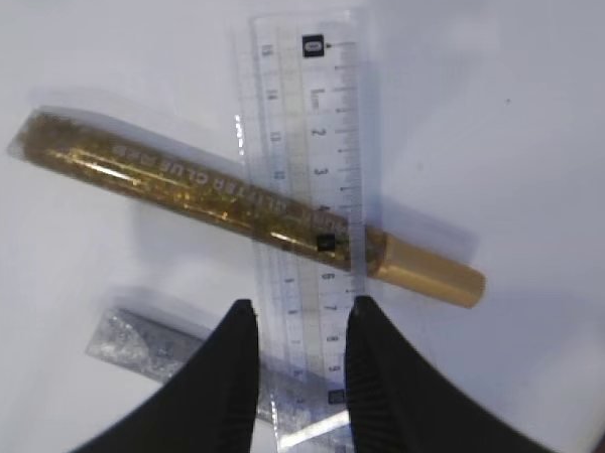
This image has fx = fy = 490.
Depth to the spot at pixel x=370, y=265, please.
5.6 in.
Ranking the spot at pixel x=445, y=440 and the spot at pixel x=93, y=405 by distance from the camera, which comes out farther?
The spot at pixel x=93, y=405.
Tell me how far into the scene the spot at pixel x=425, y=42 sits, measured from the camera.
5.2 in.
